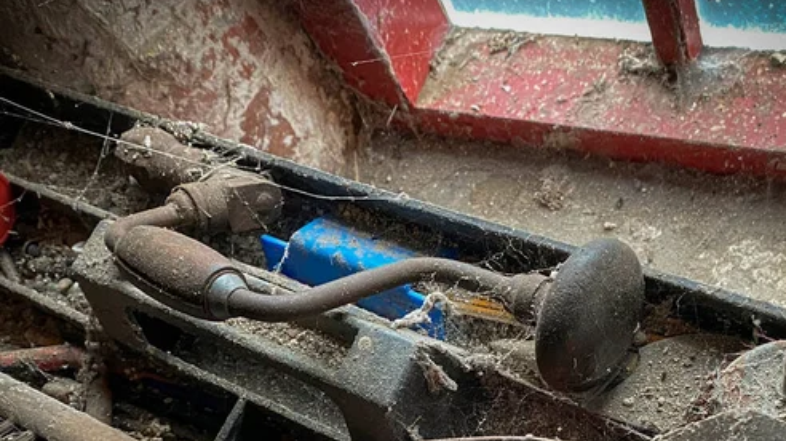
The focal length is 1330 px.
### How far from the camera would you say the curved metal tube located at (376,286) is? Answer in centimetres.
Maybe 67.2 cm.

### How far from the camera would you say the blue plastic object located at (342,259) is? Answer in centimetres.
Maybe 75.7 cm.

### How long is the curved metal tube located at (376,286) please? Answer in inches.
close to 6.3 in

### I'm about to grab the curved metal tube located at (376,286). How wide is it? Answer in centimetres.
Probably around 1.1 cm.

